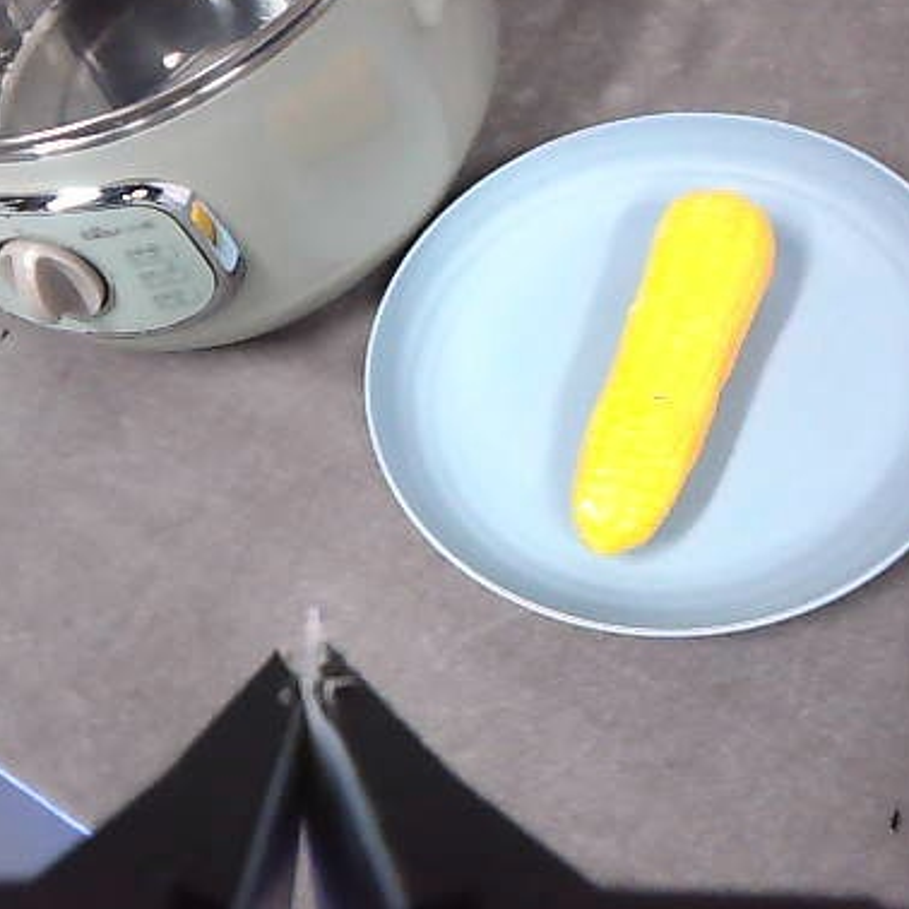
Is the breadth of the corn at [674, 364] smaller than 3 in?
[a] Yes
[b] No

a

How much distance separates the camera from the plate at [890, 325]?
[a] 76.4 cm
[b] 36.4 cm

b

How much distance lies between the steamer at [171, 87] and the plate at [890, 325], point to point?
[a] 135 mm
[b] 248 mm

b

